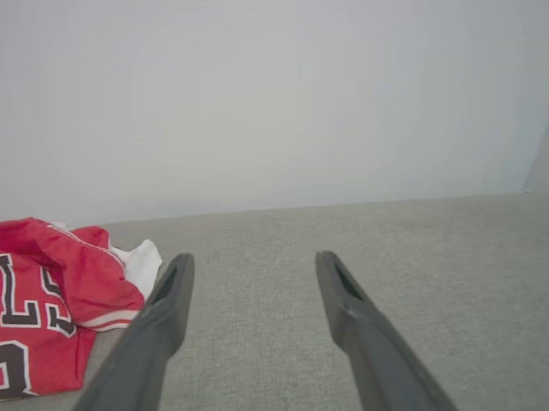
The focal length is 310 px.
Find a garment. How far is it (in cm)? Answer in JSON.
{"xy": [46, 293], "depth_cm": 24.8}
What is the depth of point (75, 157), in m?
0.561
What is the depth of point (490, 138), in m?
0.624
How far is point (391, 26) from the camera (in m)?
0.512
